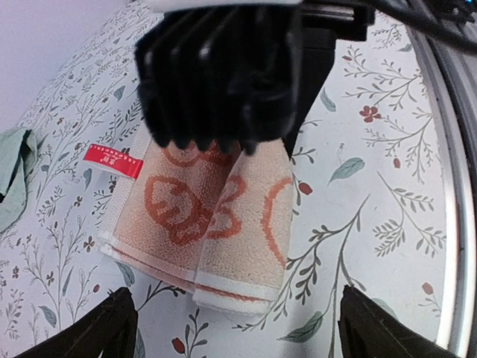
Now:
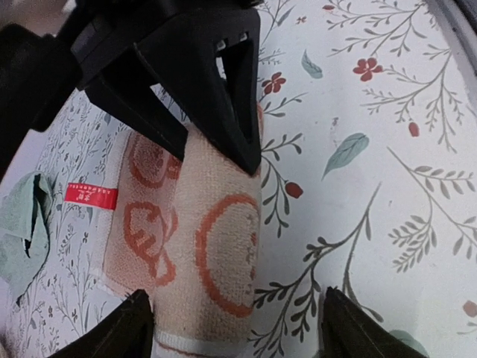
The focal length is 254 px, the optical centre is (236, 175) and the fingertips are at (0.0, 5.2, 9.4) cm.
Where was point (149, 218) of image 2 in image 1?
[173, 192]
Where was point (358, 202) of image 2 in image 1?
[352, 204]
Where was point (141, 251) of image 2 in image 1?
[161, 219]
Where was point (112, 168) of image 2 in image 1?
[140, 141]
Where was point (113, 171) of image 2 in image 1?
[141, 144]
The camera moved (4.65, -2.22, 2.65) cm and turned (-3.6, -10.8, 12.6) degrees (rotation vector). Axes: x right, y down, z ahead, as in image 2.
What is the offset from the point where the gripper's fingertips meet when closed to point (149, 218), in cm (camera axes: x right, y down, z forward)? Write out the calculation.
In image 1: (173, 192)
Lens distortion: small
Without the rotation = (173, 192) rotated by (3.6, 10.8, -12.6) degrees = (225, 184)
Parallax in x = 225 - 149 = 76 px
Pixels from centre = 225 - 236 = -11 px
Depth = (focal length · move right - pixels from centre · move ahead) / parallax = (254 · 4.65 - (-11) · 2.65) / 76 = (1181.1 - (-29.15)) / 76 = 1210.25 / 76 = 15.9 cm
Right of the camera ≈ -5.7 cm
Down from the camera ≈ 2.9 cm
Offset = (right, down, depth) - fingertips = (-5.7, 2.9, 15.9) - (0.0, 5.2, 9.4) = (-5.7, -2.3, 6.5) cm
Would the fingertips close on that exact spot? no
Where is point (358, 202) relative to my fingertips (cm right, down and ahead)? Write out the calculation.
In image 1: (352, 204)
Lens distortion: large, but it has little effect on this depth
Without the rotation = (352, 204) rotated by (3.6, 10.8, -12.6) degrees = (418, 156)
Parallax in x = 418 - 358 = 60 px
Pixels from centre = 418 - 236 = 182 px
Depth = (focal length · move right - pixels from centre · move ahead) / parallax = (254 · 4.65 - 182 · 2.65) / 60 = (1181.1 - 482.3) / 60 = 698.8 / 60 = 11.6 cm
Right of the camera ≈ 6.0 cm
Down from the camera ≈ 1.4 cm
Offset = (right, down, depth) - fingertips = (6.0, 1.4, 11.6) - (0.0, 5.2, 9.4) = (6.0, -3.8, 2.2) cm
Would the fingertips close on that exact spot? no
